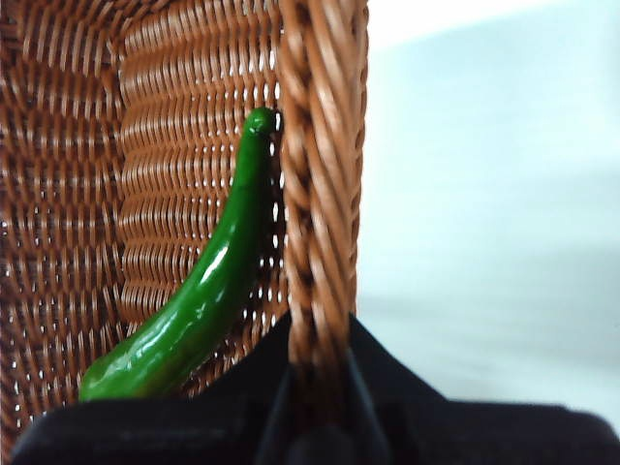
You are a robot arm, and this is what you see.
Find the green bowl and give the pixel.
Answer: not in this picture
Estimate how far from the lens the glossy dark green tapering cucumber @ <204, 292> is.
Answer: 16.5 cm
